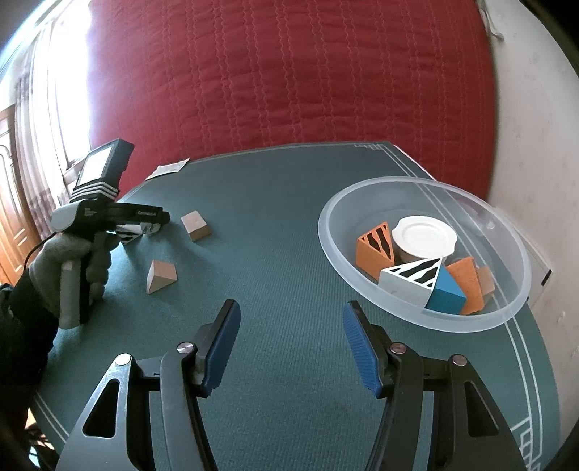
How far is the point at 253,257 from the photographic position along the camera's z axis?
0.726ft

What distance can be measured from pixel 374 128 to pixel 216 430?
719 millimetres

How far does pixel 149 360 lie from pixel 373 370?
8.5 cm

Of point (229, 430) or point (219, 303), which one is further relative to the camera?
point (219, 303)

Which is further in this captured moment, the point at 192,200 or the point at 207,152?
the point at 207,152

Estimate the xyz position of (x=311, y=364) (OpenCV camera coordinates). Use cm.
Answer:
(1.3, 7.7, 12.9)

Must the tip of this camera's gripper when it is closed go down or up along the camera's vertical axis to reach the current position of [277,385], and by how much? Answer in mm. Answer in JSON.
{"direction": "down", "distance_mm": 51}

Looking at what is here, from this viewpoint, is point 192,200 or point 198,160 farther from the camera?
point 198,160

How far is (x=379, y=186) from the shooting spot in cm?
25.0

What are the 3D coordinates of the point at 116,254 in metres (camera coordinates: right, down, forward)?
(-0.267, 0.014, 0.266)

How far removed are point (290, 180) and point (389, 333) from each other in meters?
0.30

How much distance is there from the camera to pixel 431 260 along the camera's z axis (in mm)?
145

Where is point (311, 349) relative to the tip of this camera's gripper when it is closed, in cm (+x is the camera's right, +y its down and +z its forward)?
(1.3, 3.3, 0.9)

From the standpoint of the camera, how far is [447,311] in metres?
0.13

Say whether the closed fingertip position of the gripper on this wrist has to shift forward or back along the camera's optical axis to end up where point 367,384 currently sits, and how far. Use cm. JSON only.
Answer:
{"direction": "back", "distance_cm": 6.2}

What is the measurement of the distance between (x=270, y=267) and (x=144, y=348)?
0.455ft

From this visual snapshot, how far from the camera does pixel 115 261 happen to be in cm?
25.2

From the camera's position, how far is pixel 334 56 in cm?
45.1

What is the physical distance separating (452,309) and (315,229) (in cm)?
16.6

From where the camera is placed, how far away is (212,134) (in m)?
0.61

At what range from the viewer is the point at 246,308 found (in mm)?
171

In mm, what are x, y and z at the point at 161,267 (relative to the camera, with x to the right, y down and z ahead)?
(-137, 23, 208)

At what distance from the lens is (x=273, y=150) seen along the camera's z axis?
1.862ft

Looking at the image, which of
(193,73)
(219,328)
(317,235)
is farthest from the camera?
(193,73)

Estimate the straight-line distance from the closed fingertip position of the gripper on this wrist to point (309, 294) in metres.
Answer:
0.05

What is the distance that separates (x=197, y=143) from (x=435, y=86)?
791mm

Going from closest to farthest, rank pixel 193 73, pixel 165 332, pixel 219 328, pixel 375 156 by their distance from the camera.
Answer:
1. pixel 219 328
2. pixel 165 332
3. pixel 375 156
4. pixel 193 73
